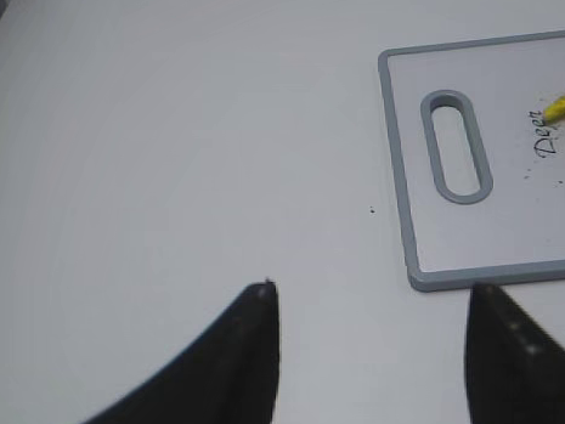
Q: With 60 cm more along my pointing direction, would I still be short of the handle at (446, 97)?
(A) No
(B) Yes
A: A
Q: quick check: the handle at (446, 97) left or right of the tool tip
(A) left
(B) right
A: B
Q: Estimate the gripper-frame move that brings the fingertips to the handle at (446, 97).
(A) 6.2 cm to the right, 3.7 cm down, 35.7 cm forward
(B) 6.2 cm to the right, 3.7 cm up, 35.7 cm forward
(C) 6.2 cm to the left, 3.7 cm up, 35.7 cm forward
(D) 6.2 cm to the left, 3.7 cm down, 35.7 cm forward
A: A
